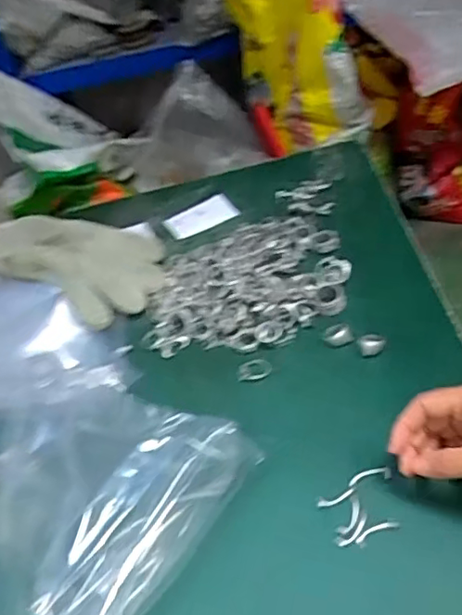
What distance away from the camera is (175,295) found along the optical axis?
612mm

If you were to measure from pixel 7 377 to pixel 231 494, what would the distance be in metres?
0.266

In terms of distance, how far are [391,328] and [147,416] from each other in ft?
0.791

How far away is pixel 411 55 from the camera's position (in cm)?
133.0

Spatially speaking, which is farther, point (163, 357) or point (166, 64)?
point (166, 64)

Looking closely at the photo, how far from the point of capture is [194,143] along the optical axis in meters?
1.577

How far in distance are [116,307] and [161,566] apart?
27.4 centimetres

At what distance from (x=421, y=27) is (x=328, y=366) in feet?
3.925

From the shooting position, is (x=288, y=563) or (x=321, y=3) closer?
(x=288, y=563)

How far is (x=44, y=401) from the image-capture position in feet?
1.709

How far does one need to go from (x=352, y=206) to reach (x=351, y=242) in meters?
0.064

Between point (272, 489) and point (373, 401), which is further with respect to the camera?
point (373, 401)

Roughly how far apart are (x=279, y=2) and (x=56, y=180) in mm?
667

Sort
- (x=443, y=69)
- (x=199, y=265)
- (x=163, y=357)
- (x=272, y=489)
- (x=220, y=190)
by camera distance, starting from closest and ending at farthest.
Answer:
(x=272, y=489) → (x=163, y=357) → (x=199, y=265) → (x=220, y=190) → (x=443, y=69)

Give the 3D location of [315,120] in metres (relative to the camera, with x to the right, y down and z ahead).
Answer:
(0.220, -0.477, 1.526)

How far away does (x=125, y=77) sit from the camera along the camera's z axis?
5.227ft

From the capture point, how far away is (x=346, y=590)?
1.223 feet

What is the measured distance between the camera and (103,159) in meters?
1.616

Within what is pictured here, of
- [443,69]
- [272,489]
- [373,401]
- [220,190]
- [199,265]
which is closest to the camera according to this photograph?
[272,489]

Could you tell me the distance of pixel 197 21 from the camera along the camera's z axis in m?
1.542

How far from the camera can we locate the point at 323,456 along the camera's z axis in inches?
17.26

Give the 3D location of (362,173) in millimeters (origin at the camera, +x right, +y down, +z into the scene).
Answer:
(155, -156, 691)

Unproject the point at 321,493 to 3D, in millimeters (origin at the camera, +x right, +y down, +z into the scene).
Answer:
(67, 138, 413)
